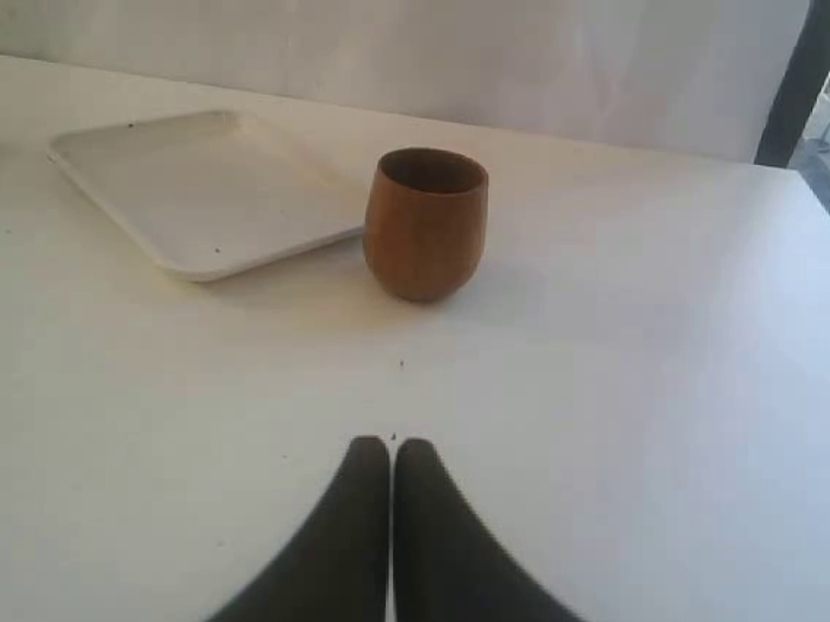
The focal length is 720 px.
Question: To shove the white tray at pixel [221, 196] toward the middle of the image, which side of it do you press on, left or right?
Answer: left

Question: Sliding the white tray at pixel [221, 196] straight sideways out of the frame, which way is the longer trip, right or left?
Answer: right

